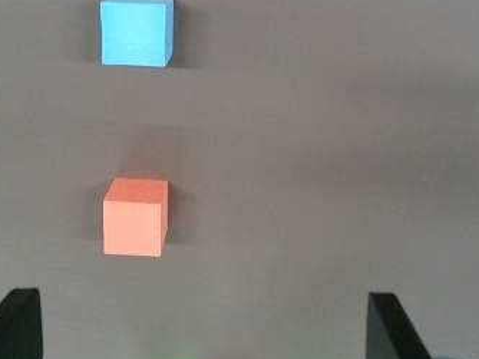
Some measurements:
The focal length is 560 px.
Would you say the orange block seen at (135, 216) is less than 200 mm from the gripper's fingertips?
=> no
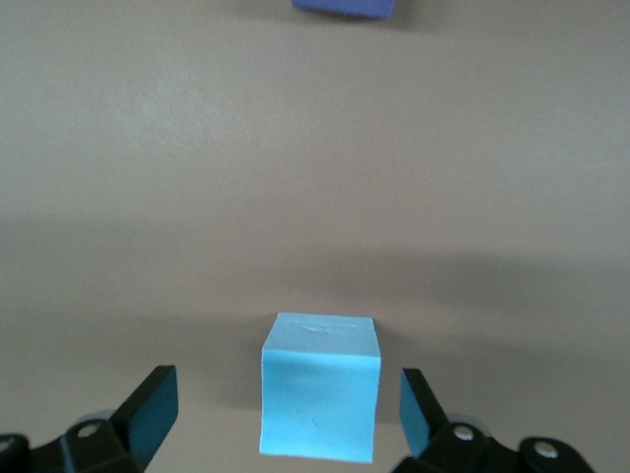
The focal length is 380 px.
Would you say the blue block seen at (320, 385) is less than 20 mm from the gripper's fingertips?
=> no
